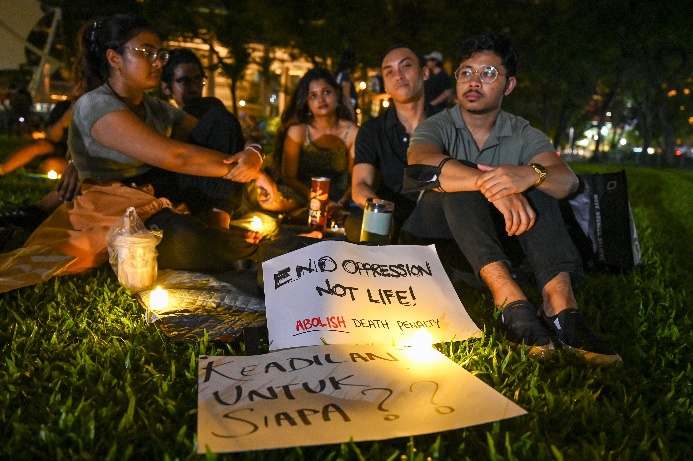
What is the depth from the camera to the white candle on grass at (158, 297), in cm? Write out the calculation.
Edge pixels: (158, 285), (158, 309)
Actual span across the view ≈ 11.4 cm
Span in pixels = 309 − 285 = 24 px
Focal length ≈ 490 px
Depth = focal length × actual span / span in pixels = 490 × 11.4 / 24 = 232.8 cm
